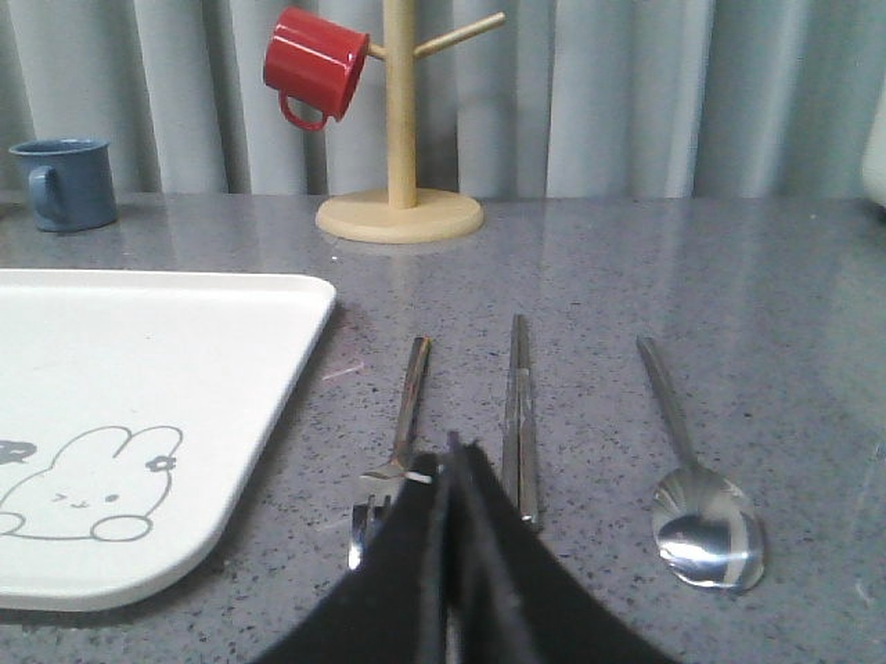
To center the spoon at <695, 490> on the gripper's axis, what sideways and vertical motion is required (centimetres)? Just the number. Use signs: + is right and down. 9.3, 8.1
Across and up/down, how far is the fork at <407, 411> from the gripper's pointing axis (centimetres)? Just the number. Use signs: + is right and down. -1.8, 7.9
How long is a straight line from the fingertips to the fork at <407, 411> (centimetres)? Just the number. 19.4
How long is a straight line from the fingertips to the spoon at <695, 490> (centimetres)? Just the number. 17.3
